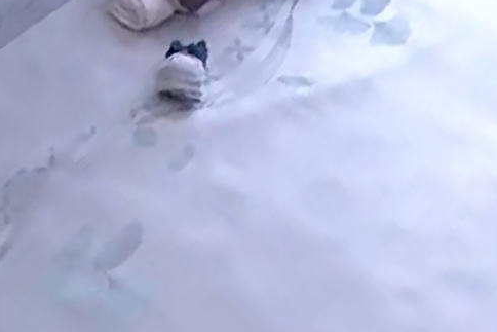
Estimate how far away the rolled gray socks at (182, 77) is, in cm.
105.7
